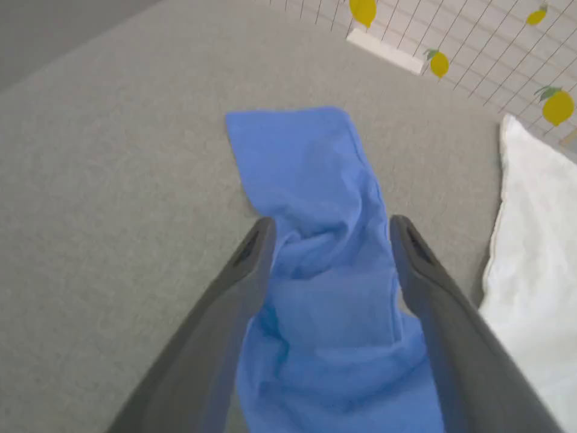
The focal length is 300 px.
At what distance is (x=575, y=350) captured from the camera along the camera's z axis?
0.649 ft

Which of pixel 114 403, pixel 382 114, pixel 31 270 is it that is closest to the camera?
pixel 114 403

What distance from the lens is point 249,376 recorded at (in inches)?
6.38

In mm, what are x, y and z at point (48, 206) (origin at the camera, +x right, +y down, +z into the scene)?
(-154, -6, 202)

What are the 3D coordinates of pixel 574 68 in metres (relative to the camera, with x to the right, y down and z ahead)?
(0.694, -0.361, 0.610)

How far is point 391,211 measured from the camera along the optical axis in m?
0.232

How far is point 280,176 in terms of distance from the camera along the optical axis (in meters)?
0.231

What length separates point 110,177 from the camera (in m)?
0.216

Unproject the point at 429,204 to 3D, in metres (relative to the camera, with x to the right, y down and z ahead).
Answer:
(0.121, -0.011, 0.242)

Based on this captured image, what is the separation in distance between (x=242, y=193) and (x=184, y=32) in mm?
218

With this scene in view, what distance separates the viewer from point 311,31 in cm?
35.9

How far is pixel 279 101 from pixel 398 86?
152 mm

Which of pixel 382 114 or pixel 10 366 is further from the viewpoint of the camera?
pixel 382 114

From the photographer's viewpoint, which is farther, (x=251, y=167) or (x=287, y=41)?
(x=287, y=41)

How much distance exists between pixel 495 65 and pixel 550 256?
705 mm

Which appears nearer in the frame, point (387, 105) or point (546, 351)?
point (546, 351)

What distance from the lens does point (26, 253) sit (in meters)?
0.187

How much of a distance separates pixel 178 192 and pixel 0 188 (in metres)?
0.112

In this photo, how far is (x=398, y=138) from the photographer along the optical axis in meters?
0.277

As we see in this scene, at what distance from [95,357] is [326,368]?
0.399ft

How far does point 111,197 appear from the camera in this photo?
20.9cm

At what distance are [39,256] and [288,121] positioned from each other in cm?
19.6

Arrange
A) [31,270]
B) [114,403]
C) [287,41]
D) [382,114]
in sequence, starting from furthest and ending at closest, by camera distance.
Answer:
[287,41] > [382,114] > [31,270] > [114,403]
